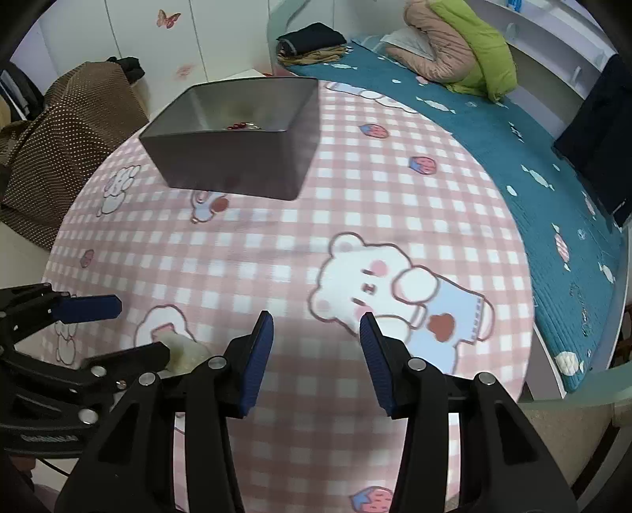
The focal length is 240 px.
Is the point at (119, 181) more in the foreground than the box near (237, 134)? nope
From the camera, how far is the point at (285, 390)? around 13.2 centimetres
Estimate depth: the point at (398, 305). around 15.3 centimetres
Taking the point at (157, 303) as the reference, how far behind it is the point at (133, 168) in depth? around 7.7 centimetres
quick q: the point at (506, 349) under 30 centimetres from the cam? yep
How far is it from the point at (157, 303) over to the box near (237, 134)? around 13.7 centimetres
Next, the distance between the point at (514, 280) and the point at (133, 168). around 43.0 centimetres
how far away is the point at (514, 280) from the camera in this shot around 15.3 centimetres
